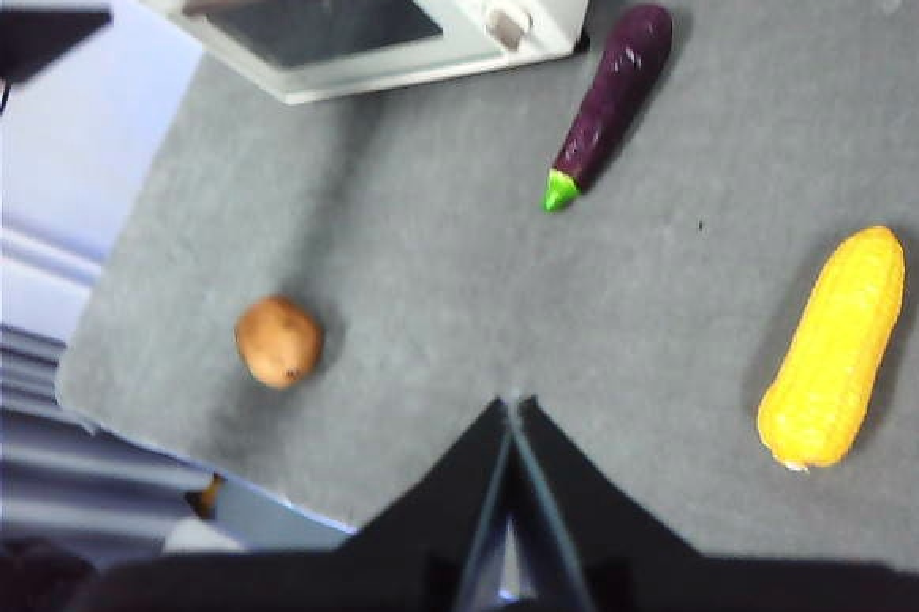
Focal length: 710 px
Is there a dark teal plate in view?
Nope
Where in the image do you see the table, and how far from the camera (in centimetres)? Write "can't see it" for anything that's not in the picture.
(413, 310), 58.3 centimeters
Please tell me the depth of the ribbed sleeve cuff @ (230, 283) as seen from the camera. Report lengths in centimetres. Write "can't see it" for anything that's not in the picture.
can't see it
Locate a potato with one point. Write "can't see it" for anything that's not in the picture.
(280, 340)
